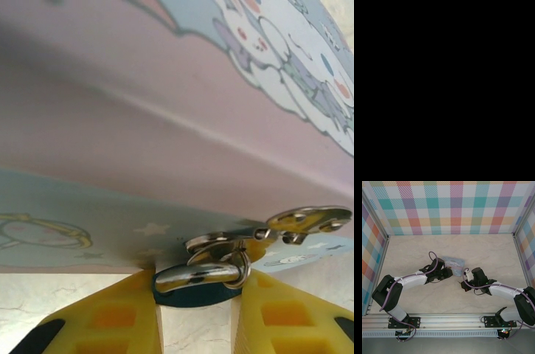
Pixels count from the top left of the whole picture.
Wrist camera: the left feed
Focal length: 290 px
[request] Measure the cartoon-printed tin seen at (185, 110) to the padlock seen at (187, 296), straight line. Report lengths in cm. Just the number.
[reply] 6
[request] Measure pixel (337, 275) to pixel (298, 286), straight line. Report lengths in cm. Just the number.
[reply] 9
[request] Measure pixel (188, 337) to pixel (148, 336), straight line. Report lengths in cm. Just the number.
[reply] 15
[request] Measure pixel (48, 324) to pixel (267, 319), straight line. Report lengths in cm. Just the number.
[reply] 5
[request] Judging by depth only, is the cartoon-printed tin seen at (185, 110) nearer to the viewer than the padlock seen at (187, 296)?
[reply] Yes.
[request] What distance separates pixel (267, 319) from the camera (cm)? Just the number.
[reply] 7
